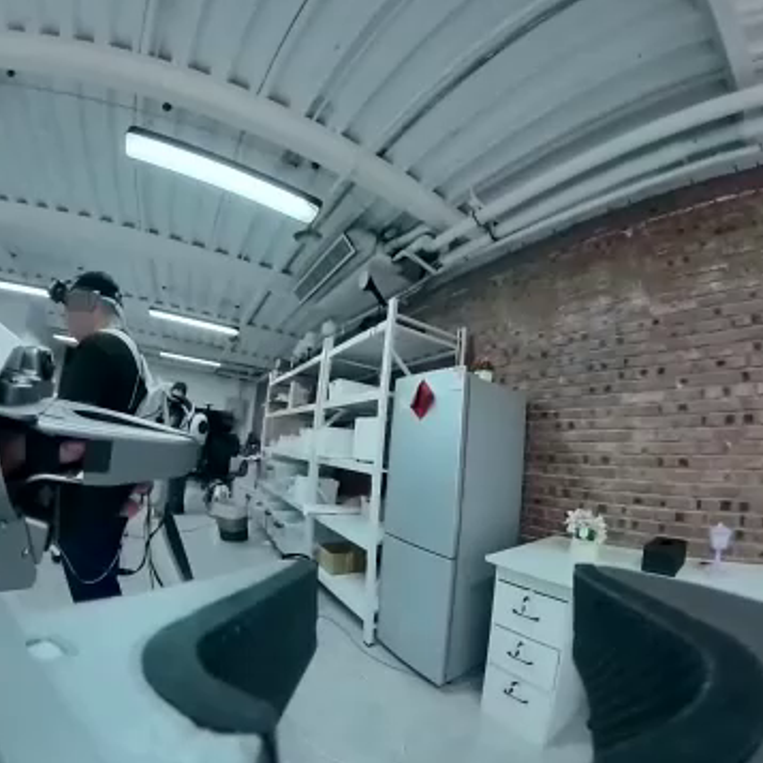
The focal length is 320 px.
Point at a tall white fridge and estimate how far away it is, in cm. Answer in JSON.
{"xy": [458, 441], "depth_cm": 140.7}
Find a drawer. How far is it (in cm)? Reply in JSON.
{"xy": [524, 657], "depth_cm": 105.6}
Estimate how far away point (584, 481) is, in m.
1.541
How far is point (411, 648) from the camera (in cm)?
145.2
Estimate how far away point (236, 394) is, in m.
4.897
